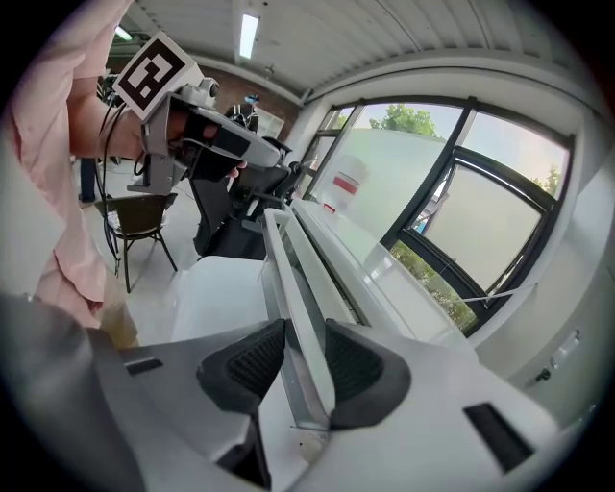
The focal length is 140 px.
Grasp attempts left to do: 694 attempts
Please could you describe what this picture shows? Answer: A fisheye view shows a gripper with dark ridged pads around a long white bar in a bright room with large windows, while a person in pink stands at the left with a similar-looking device.
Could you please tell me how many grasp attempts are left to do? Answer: There are 694 grasp attempts left to do.
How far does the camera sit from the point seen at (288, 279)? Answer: About 12 cm.
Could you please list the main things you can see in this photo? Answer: I can see gripper jaws, a white appliance-like object with a long handle, a person in pink clothing holding a device with a black-and-white marker, a chair, windows and a ceiling light.
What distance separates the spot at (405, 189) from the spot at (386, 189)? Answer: It's about 19 cm.
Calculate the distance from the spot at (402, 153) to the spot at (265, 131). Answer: About 308 cm.
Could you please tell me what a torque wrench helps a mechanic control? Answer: How tightly a bolt is turned
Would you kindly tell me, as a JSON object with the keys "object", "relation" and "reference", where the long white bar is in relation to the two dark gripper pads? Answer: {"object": "long white bar", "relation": "between", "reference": "two dark gripper pads"}
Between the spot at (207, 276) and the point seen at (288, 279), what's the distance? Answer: Straight line: 34 cm.
